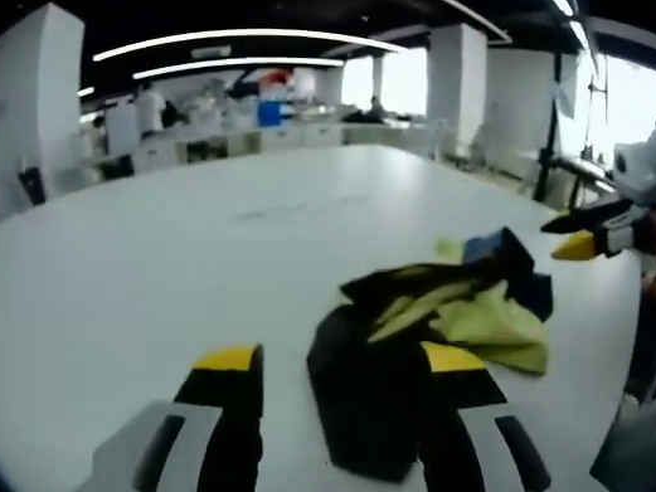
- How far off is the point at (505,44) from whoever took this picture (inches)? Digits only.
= 116.5
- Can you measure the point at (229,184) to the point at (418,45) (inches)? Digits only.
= 226.9
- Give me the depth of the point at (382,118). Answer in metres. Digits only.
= 2.726
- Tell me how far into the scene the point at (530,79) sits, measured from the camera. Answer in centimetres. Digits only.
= 286.5
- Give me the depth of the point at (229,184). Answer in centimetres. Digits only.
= 64.4
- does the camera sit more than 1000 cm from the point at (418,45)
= No
